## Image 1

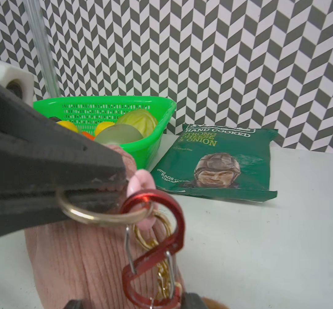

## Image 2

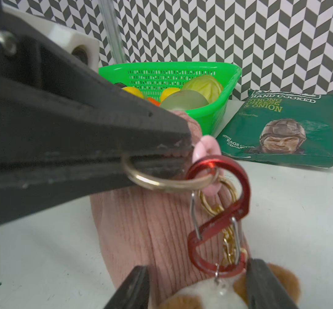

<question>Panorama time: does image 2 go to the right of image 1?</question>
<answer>no</answer>
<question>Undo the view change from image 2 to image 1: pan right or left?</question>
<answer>left</answer>
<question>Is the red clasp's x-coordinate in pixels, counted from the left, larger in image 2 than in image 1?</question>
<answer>yes</answer>
